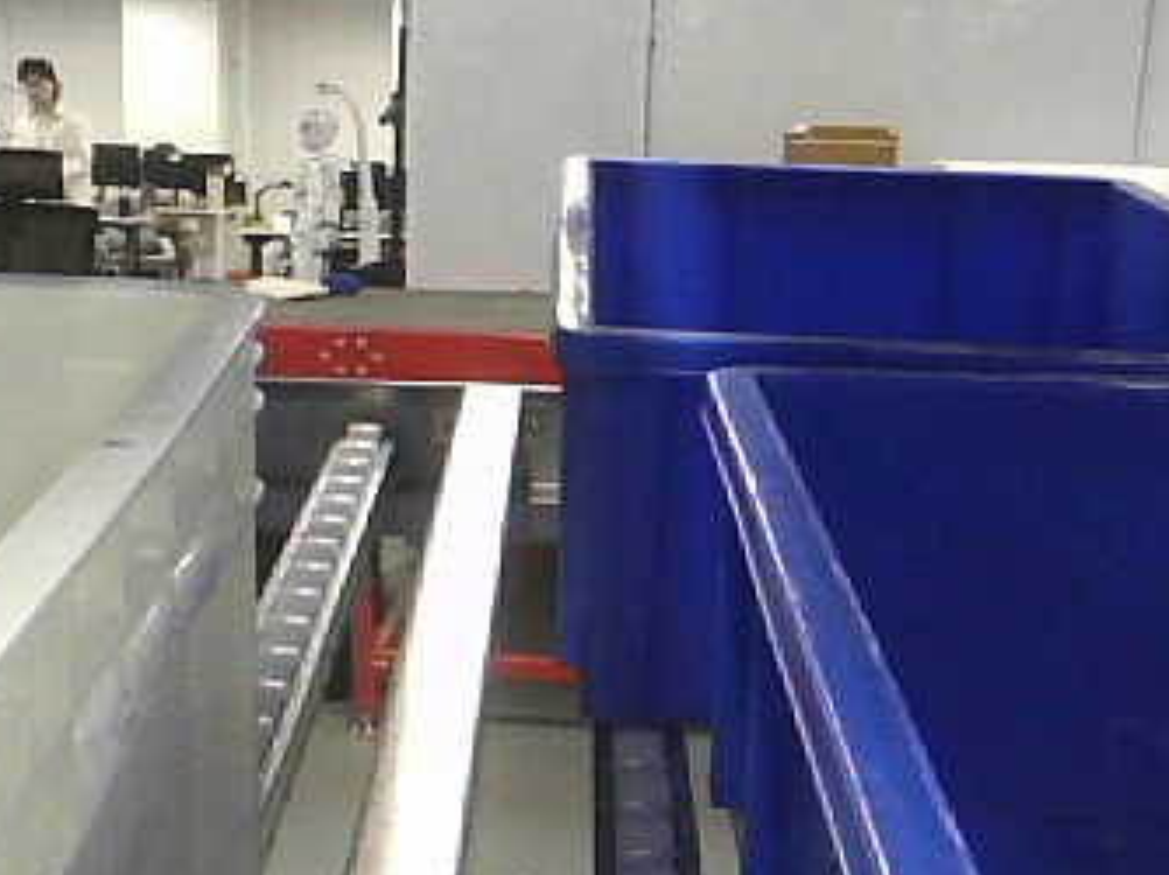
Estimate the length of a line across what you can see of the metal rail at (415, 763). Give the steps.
Actual size ~ 3.5 cm
Edge pixels: (380, 755), (472, 777)
Size in pixels = sqrt((472 - 380)**2 + (777 - 755)**2) = 95 px
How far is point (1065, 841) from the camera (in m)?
0.643
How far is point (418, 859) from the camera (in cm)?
55.7
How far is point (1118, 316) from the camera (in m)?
0.967
